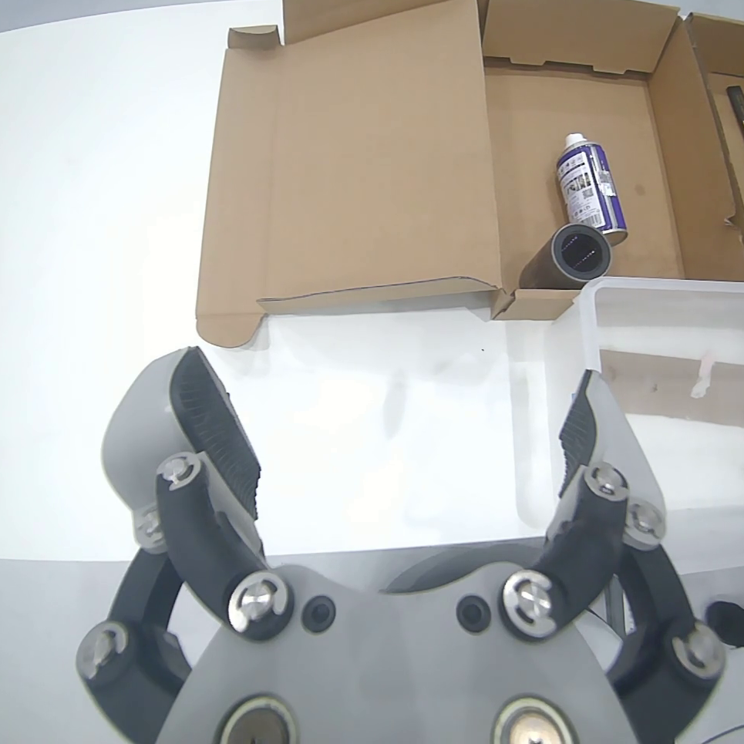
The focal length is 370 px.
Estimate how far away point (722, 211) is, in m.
0.318
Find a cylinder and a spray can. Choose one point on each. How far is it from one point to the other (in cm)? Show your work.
Cylinder: pixel (576, 256), depth: about 30.6 cm
Spray can: pixel (590, 196), depth: about 32.8 cm
Difference across the image: about 6.5 cm
Depth difference = 32.8 - 30.6 = 2.2 cm
Distance = sqrt(difference across the image^2 + depth difference^2) = sqrt(6.5^2 + 2.2^2) = 6.9 cm
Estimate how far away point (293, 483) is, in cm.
31.7
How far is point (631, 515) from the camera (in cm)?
8.1
